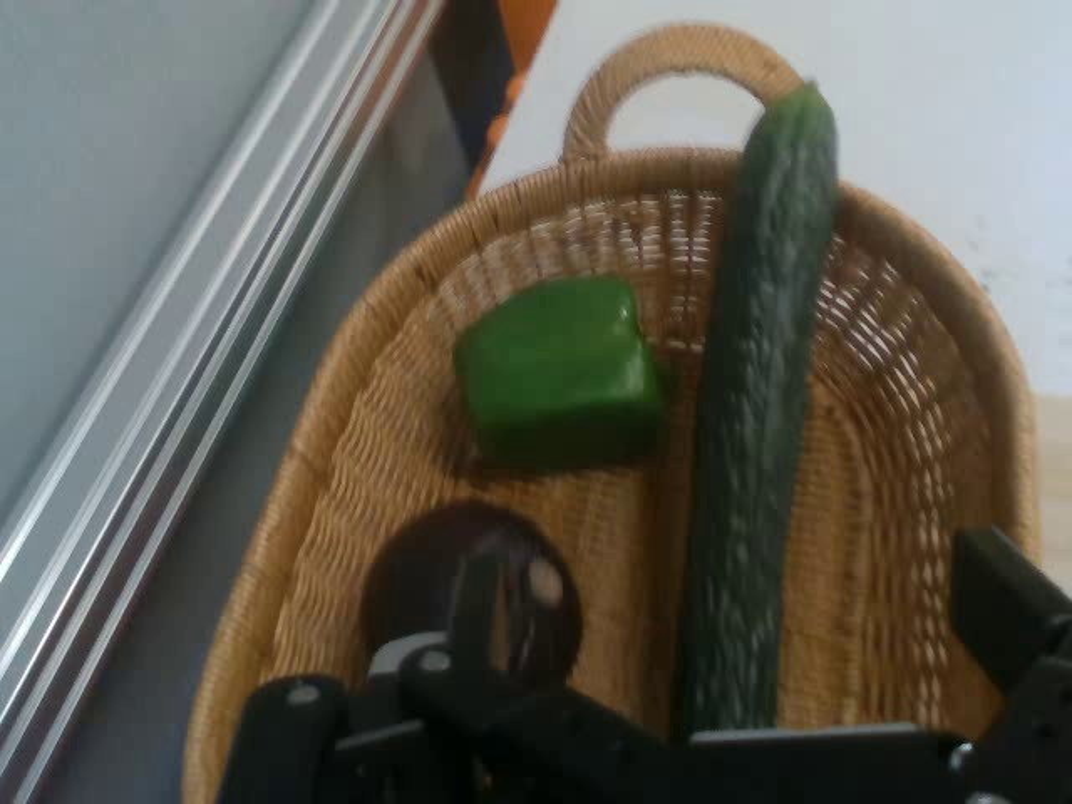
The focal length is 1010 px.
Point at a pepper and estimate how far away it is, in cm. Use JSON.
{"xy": [561, 374], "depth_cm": 39.5}
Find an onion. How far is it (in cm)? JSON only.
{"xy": [421, 578], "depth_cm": 35.3}
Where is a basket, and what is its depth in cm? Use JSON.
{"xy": [387, 320], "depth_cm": 42.5}
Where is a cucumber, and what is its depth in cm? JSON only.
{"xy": [762, 421], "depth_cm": 35.3}
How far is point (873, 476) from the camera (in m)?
0.411
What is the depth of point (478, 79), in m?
1.028
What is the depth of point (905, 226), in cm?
39.3
